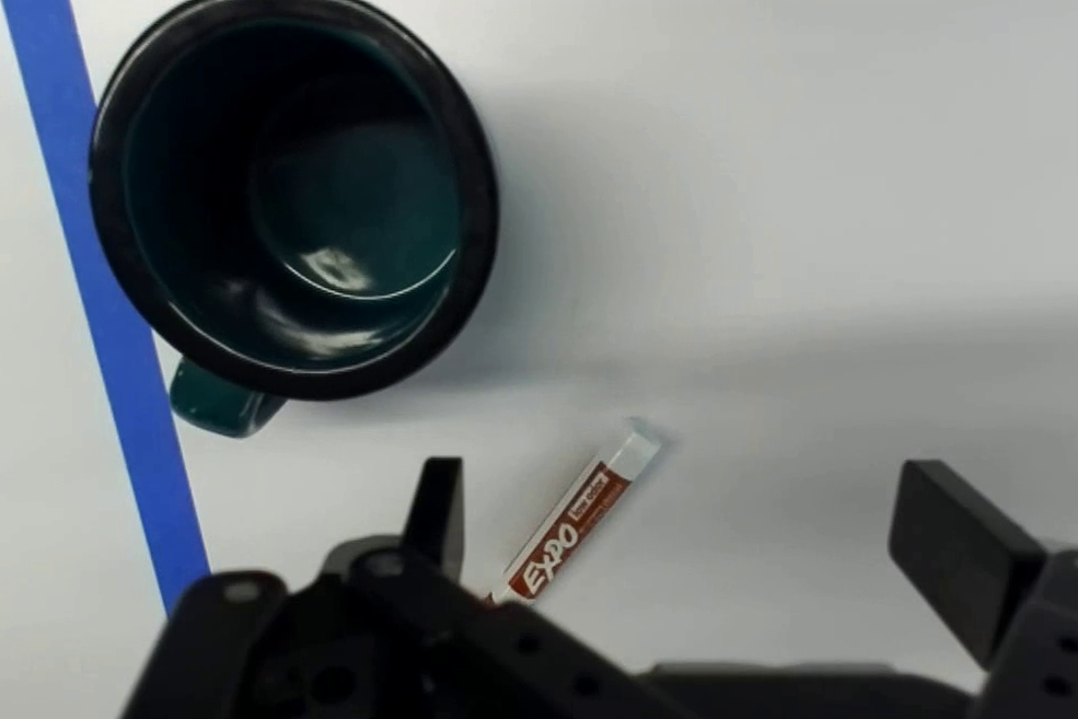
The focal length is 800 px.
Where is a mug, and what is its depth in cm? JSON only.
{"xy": [297, 189], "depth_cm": 27.7}
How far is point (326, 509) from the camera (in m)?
0.32
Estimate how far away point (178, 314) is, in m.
0.21
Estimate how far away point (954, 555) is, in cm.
13.7
